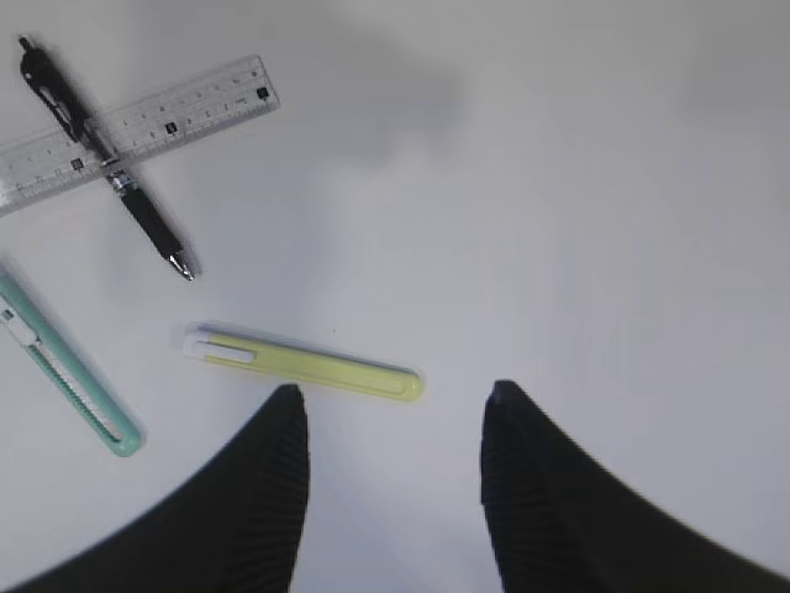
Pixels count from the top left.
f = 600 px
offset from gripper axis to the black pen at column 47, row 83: Left by 168 mm / up by 33 mm.
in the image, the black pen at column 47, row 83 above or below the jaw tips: Above.
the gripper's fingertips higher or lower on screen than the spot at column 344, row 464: Higher.
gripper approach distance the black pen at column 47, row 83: 224 mm.
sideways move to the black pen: Left by 168 mm.
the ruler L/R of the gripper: Left.
